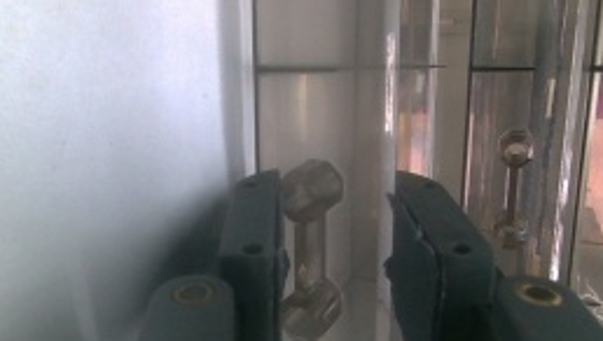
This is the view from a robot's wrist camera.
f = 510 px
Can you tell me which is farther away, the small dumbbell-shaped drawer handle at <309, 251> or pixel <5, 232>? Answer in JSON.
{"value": "small dumbbell-shaped drawer handle at <309, 251>"}

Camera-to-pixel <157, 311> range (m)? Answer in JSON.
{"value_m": 0.061}

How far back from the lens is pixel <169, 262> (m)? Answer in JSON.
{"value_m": 0.090}

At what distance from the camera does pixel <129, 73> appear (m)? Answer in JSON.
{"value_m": 0.078}

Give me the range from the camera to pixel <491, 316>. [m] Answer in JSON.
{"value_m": 0.066}

